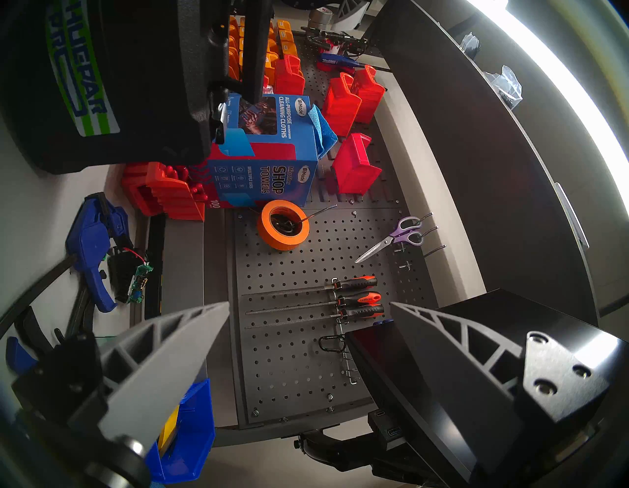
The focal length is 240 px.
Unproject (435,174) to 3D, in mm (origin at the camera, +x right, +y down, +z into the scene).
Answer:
(437, -236, 805)

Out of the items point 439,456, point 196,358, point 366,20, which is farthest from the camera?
point 366,20

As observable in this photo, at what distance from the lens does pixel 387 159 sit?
2.497ft

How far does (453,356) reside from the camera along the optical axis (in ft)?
0.21

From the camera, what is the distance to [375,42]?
1.04 metres

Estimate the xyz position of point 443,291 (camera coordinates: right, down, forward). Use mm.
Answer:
(385, 144, 665)

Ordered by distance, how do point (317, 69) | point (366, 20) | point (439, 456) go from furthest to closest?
point (366, 20) → point (317, 69) → point (439, 456)

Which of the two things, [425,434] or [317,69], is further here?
[317,69]

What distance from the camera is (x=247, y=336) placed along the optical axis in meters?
0.47

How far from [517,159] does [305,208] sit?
54.1cm

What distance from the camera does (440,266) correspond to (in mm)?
684

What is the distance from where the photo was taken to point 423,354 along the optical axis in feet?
0.26

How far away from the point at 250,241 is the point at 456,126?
2.275 ft

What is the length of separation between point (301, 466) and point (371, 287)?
48.3cm

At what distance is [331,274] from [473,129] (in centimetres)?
57.3

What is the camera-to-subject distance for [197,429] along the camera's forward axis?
36.3cm

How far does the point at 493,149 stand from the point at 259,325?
722mm

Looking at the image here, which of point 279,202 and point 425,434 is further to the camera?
point 279,202

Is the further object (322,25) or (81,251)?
(322,25)

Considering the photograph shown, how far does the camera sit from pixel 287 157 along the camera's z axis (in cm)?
43.1

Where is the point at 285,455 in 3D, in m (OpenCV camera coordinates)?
(-0.061, 0.528, 0.517)

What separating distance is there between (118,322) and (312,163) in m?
0.46

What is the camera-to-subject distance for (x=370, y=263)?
23.87 inches
